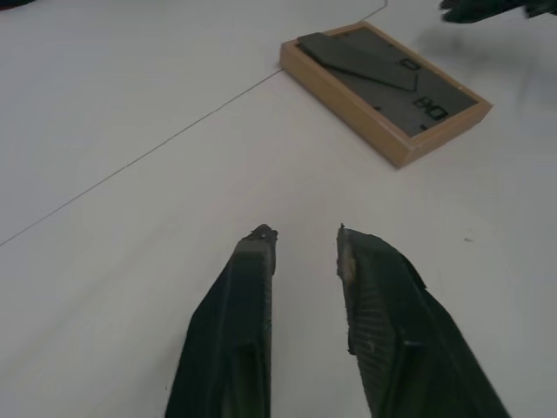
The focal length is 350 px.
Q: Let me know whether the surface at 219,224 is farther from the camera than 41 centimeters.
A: no
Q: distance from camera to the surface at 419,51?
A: From the viewpoint of this photo, the surface at 419,51 is 34.5 centimeters away.
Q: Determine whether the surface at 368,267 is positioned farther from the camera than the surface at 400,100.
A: no
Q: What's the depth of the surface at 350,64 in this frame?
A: Seen from the camera, the surface at 350,64 lies at a depth of 27.7 centimeters.
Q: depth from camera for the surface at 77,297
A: The distance between the lens and the surface at 77,297 is 16.6 centimeters.
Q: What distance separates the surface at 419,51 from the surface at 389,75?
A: Between the surface at 419,51 and the surface at 389,75, the distance is 10.0 centimeters.
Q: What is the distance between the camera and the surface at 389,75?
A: In this image, the depth of the surface at 389,75 is roughly 27.8 centimeters.
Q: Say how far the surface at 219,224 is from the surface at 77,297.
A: Straight-line distance, the surface at 219,224 to the surface at 77,297: 8.0 centimeters.
